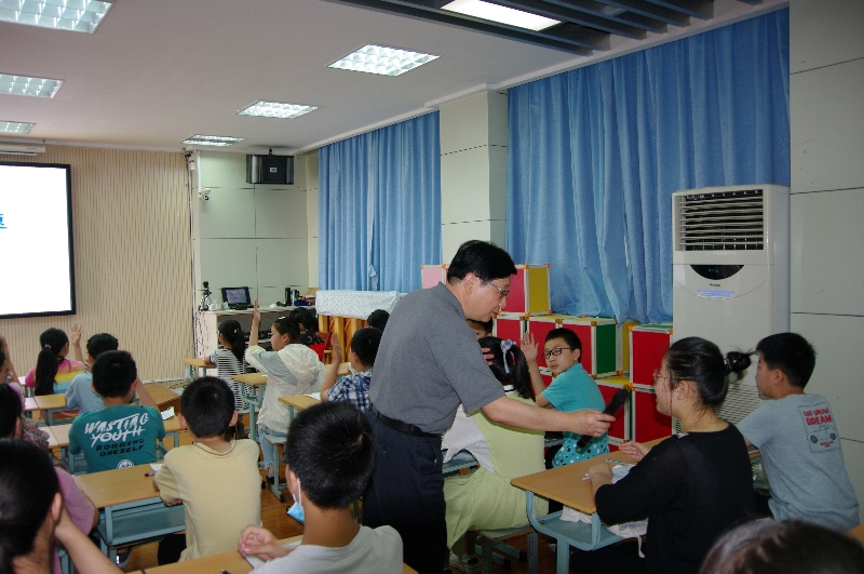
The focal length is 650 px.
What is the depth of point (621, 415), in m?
2.100
